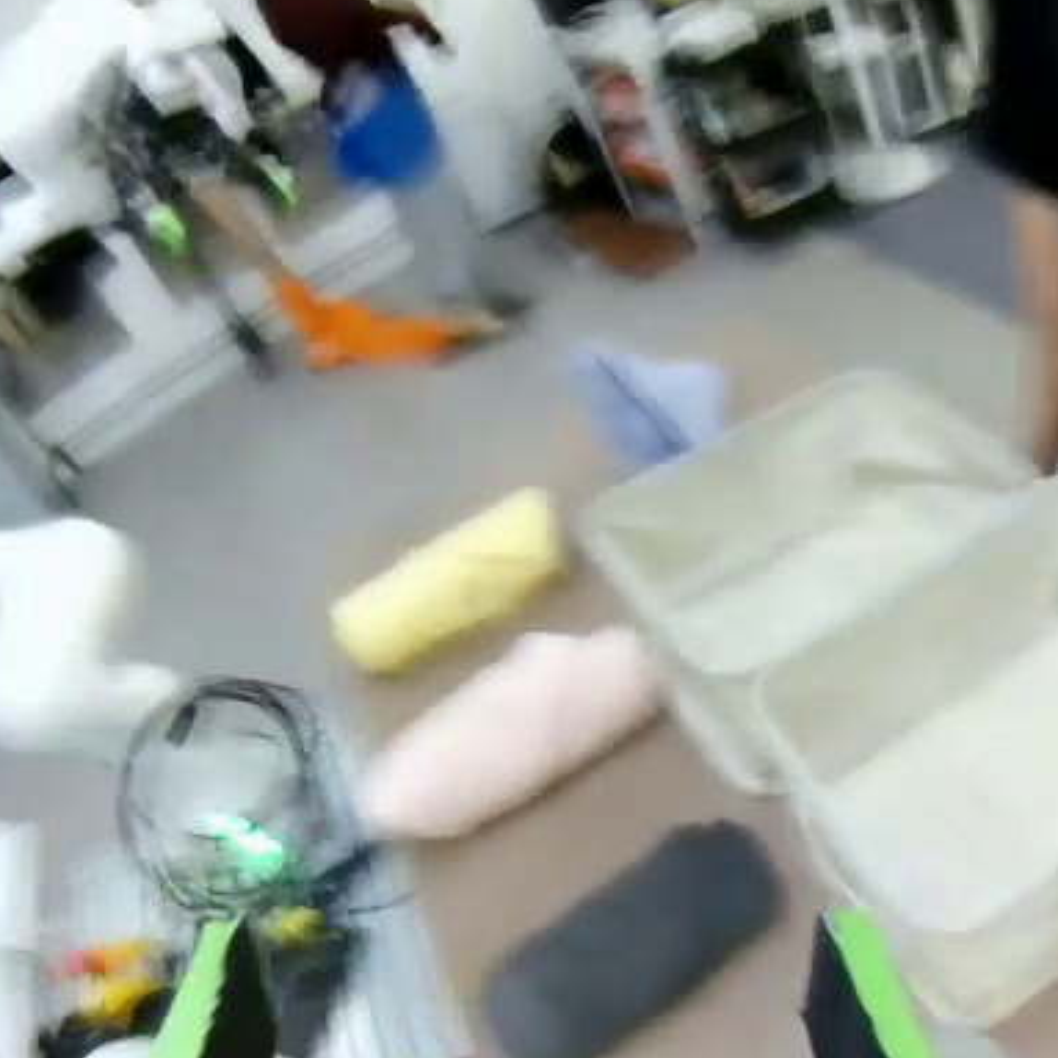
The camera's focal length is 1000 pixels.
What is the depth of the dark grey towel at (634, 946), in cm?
62.9
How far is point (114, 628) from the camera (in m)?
0.87
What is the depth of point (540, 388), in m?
3.01
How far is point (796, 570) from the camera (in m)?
0.83
